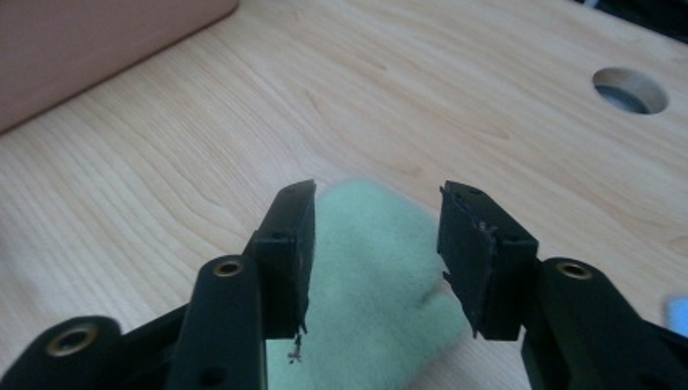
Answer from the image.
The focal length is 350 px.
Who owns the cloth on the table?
Can't tell from the photo.
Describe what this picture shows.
Two black gripper fingers are held open over a soft pale green cloth on a light wood-grain table, with a round hole in the tabletop and a brownish object in the corner.
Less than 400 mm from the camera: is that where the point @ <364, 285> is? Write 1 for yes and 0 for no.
1
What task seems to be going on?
Apparently picking up or handling a cloth.
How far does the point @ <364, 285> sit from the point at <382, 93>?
Approx. 140 mm
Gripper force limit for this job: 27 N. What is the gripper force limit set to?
The gripper force limit is 27 N.
